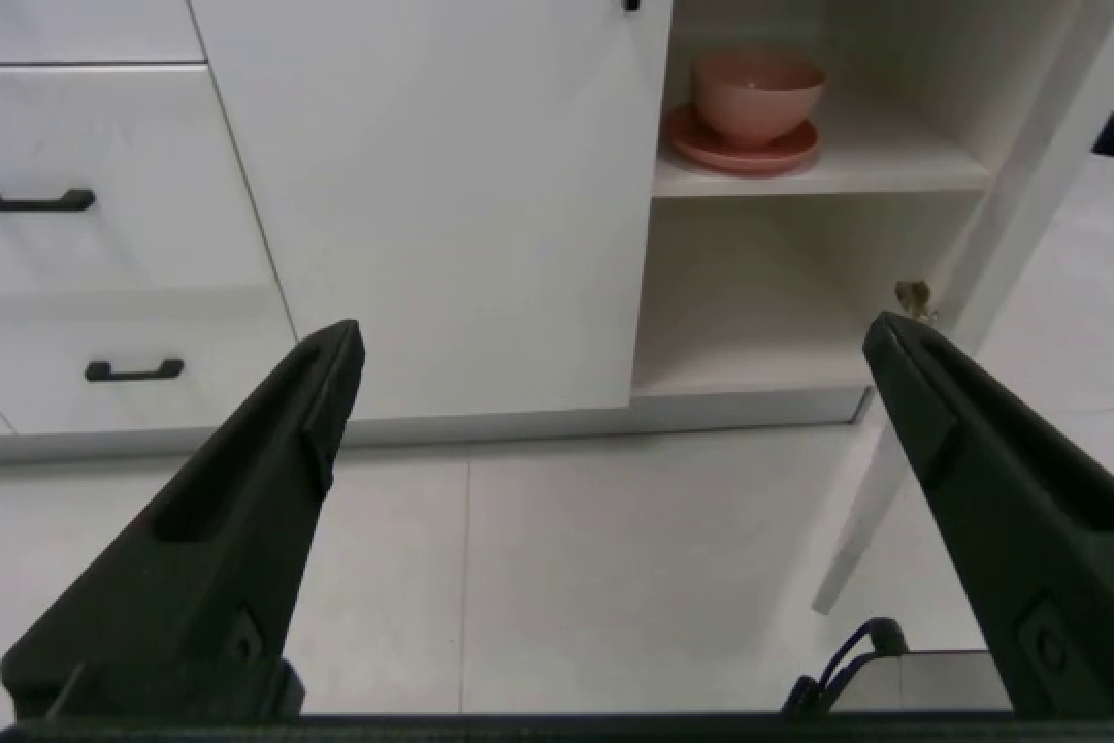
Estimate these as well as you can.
I'm curious how wide the pink bowl at (776, 102) is.
(1) 25.2 centimetres
(2) 49.5 centimetres
(3) 97.4 centimetres
(4) 12.8 centimetres
4
I want to know how far the pink bowl at (776, 102) is from the camera.
(1) 144.9 centimetres
(2) 631.1 centimetres
(3) 69.5 centimetres
(4) 302.4 centimetres
3
